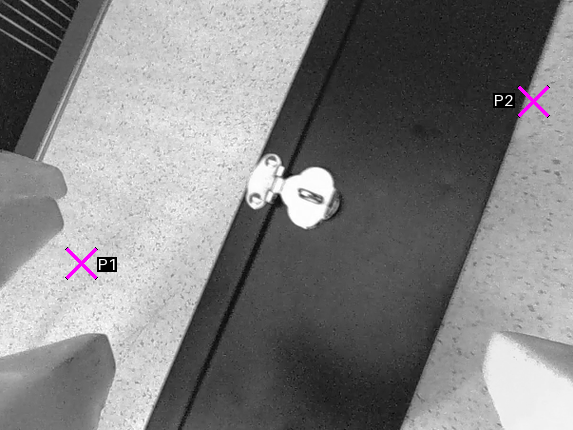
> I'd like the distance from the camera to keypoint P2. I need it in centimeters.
27.6
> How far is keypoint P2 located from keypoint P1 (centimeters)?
49.1
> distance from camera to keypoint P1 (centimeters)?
45.1
